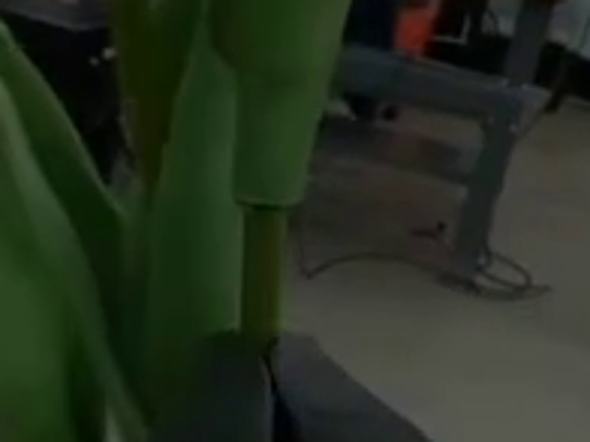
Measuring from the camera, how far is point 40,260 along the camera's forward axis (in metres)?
0.106

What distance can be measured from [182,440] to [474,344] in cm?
227.5

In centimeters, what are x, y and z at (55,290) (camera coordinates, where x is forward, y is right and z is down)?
(10.7, -2.7, 0.8)

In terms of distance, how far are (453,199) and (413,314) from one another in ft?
2.435

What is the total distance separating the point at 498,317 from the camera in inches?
96.46

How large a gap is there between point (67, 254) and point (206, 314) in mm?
18

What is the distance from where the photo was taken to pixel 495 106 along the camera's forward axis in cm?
259.6

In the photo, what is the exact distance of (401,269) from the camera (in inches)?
101.51

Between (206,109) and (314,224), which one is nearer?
(206,109)

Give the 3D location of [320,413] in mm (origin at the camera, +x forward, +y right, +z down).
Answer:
(85, 2, 16)

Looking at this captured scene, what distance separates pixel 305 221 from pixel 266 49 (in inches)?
103.78

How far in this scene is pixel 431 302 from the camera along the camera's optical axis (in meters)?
2.441

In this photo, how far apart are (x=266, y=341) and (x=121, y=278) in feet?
0.070

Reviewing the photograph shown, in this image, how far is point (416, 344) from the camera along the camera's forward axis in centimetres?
224.2

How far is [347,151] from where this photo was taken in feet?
10.575

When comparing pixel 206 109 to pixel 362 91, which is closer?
pixel 206 109

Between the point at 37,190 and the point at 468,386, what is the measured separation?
2089 mm

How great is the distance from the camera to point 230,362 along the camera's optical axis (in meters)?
0.097

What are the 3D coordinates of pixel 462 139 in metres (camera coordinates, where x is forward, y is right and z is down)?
(3.369, 0.545, -0.272)

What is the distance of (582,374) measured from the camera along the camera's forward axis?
7.520ft
